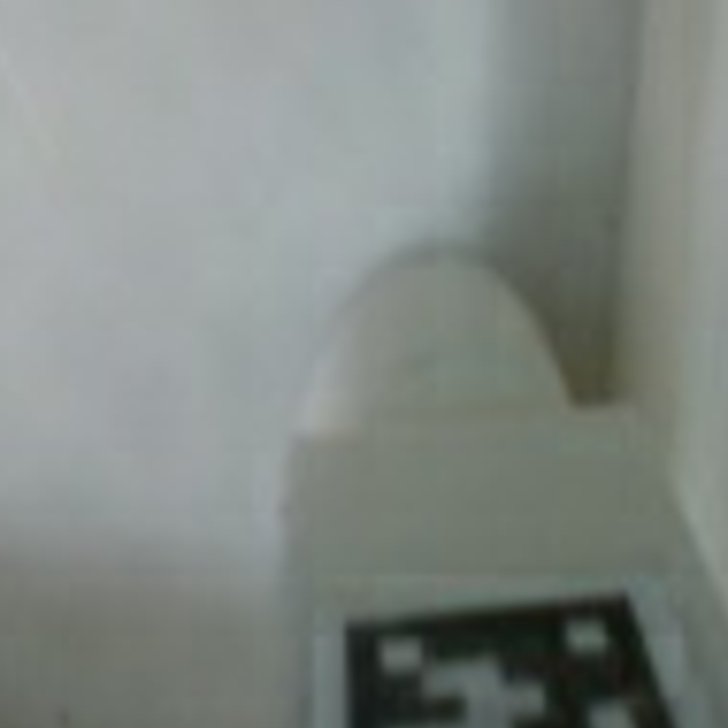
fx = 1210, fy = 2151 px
Q1. What's the z-distance of pixel (x=601, y=287) from the camera?
A1. Roughly 13.6 cm.

Q2. What's the distance from my viewpoint to pixel (x=295, y=364)?
A2. Roughly 13.6 cm.

Q3. What's the distance from my viewpoint to pixel (x=203, y=517)?
A3. Roughly 13.8 cm.

